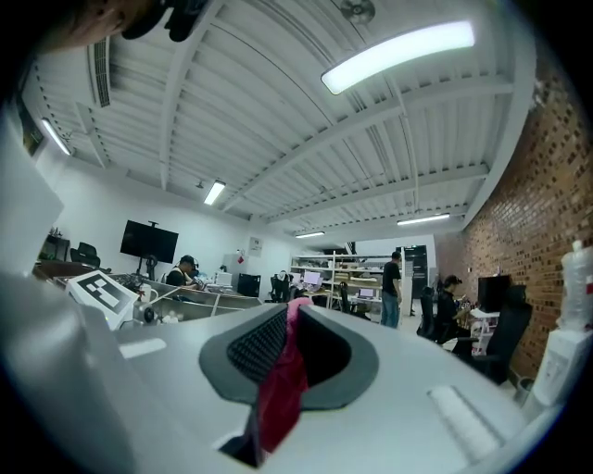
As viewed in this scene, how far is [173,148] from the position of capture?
81.81 inches
